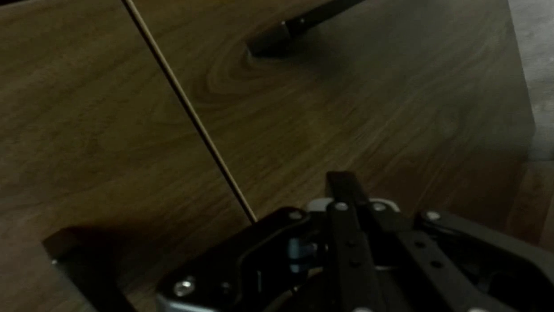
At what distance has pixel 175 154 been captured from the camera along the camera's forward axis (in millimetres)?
164

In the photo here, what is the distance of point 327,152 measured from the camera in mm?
234

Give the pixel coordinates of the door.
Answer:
(416, 99)

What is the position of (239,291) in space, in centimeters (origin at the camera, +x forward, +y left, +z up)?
(8.8, 1.0, -3.6)

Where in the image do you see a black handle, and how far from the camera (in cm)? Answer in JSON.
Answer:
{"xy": [90, 274], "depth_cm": 11.8}

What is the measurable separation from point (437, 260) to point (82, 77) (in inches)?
5.94

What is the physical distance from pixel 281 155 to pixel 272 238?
10.5 centimetres

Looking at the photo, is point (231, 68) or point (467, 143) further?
point (467, 143)

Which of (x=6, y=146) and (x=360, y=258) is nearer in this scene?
(x=360, y=258)

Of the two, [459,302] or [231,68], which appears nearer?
[459,302]

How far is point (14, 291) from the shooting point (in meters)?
0.126

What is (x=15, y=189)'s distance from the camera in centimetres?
12.7

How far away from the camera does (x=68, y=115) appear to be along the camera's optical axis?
0.453 feet

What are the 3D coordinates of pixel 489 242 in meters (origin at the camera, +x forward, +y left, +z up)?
(0.103, -0.068, -0.028)

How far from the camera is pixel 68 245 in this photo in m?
0.124

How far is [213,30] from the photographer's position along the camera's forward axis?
180 millimetres

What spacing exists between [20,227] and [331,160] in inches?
7.00

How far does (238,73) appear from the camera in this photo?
18.9cm

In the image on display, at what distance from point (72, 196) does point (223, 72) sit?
9.5cm
